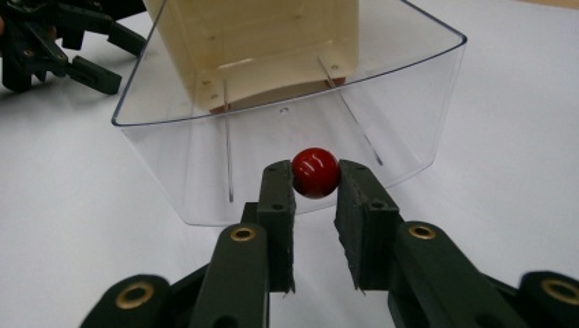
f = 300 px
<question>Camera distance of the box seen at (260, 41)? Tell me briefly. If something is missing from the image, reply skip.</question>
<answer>That's 26.2 cm.</answer>
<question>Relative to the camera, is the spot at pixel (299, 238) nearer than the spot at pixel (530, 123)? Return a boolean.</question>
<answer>True</answer>
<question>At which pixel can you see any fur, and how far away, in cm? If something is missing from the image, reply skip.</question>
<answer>skip</answer>
